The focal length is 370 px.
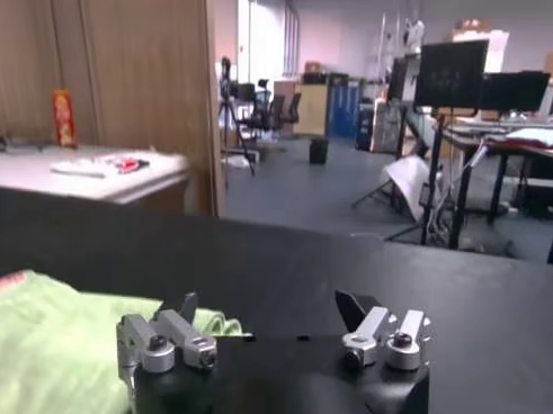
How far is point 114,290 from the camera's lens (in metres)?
0.407

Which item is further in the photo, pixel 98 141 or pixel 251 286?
pixel 98 141

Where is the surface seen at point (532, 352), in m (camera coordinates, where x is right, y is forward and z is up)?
(0.225, 0.340, -0.129)

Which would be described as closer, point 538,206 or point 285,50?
point 538,206

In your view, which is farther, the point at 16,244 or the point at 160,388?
the point at 16,244

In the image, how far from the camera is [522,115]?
3432mm

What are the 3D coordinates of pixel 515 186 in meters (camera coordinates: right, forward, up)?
(2.195, 3.565, 0.191)

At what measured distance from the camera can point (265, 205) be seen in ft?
11.098

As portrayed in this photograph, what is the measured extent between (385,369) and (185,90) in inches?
57.67

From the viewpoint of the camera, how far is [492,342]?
1.151 feet

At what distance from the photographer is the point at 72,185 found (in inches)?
32.90

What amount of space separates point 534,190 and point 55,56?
3.768m

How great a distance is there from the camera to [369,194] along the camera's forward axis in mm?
3505

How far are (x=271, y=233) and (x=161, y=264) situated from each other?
0.597 feet

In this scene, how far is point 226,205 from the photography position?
3.354m

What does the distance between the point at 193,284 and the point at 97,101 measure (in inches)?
53.11

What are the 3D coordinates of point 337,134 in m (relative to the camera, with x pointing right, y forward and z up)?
(1.117, 7.022, 1.347)

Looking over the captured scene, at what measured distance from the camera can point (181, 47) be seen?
1405 millimetres

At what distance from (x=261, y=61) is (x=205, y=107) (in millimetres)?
5513

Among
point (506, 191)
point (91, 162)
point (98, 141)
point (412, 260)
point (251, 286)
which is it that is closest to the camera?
point (251, 286)

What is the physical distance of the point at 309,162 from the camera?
5238mm

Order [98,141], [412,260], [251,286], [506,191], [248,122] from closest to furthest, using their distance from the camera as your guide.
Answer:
[251,286] → [412,260] → [98,141] → [506,191] → [248,122]

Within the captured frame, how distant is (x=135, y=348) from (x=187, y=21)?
1.453 m
